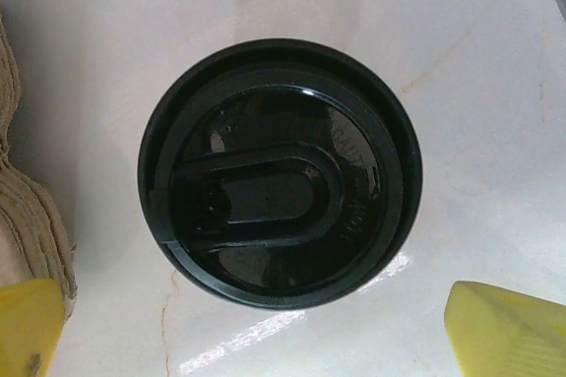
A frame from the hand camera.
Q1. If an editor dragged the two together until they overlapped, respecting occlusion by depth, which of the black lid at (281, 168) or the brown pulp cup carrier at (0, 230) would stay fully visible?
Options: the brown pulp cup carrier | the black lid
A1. the black lid

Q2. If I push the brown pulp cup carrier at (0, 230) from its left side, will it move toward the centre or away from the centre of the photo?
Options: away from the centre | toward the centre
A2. toward the centre

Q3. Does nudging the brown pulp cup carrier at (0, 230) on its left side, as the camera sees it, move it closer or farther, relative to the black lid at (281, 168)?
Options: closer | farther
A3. closer

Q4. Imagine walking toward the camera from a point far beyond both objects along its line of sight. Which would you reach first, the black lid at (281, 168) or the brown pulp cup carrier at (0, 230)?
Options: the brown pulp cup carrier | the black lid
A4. the brown pulp cup carrier

